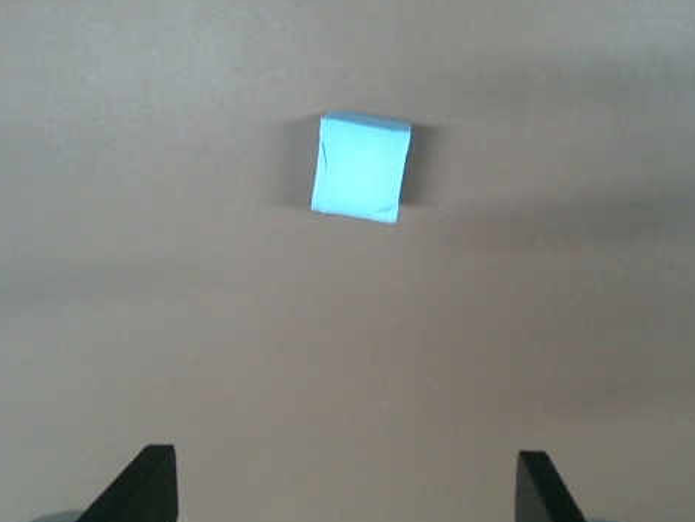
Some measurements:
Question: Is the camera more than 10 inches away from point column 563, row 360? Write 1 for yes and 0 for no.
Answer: 1

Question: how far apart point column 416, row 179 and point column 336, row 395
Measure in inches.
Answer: 7.8 inches

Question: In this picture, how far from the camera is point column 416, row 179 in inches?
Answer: 17.2 inches

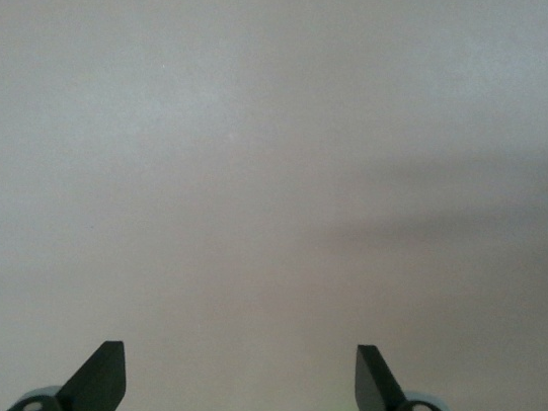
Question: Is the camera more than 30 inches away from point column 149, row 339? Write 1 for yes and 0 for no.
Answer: 0

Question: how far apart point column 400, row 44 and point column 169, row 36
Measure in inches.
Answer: 12.6 inches

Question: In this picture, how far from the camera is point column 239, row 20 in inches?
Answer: 21.5 inches

